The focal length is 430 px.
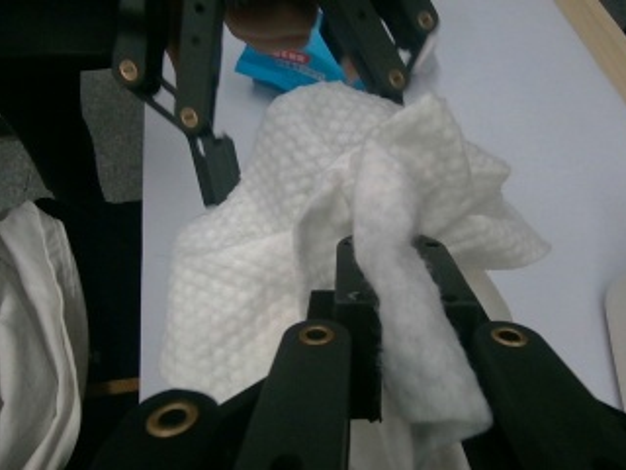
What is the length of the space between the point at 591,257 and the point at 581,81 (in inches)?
9.14

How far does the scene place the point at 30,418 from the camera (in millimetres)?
329

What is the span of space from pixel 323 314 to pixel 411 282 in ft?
0.064

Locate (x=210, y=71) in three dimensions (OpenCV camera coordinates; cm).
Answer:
(-3.3, -5.3, 14.1)

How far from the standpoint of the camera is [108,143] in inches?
51.11

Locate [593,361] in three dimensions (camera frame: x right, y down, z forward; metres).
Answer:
(0.214, 0.096, 0.306)

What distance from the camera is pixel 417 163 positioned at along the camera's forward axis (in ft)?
0.333

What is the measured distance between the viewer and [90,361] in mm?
404

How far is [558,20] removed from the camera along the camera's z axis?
51.3cm

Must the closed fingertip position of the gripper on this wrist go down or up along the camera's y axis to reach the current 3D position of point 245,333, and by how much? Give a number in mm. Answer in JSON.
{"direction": "down", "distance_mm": 20}

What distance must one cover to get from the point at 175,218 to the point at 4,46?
228 millimetres

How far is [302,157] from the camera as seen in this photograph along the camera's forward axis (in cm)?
11.0

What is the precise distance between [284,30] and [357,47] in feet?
0.152

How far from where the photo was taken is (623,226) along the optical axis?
14.38 inches

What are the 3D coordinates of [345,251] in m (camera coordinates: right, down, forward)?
(0.008, 0.004, 0.097)

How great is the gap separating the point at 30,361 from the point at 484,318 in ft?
1.206

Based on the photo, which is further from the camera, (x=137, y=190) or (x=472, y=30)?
(x=137, y=190)

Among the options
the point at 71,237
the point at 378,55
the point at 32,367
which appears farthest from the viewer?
the point at 71,237

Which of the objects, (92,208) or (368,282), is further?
(92,208)

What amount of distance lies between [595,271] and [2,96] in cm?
58.6

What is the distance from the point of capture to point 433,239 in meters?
0.110

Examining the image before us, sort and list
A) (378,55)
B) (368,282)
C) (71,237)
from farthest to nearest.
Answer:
(71,237), (378,55), (368,282)

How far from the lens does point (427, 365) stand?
6.7 cm

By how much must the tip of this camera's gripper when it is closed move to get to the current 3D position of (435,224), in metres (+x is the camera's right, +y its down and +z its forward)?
(0.016, -0.010, 0.002)

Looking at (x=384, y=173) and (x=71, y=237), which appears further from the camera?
(x=71, y=237)

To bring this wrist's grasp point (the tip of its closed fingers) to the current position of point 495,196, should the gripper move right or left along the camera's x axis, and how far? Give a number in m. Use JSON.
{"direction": "right", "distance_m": 0.033}

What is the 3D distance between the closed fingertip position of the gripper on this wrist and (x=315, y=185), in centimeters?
2.5
